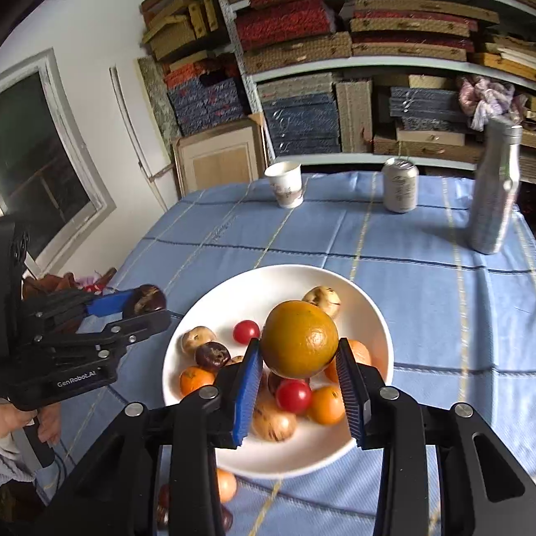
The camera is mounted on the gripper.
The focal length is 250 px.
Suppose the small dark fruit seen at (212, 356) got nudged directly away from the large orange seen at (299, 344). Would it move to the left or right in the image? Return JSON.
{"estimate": "left"}
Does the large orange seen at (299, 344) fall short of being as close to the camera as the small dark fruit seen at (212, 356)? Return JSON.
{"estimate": "no"}
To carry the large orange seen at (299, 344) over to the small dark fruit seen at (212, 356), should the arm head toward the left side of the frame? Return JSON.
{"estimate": "yes"}
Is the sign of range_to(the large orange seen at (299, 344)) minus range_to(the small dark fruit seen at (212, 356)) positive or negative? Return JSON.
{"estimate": "negative"}
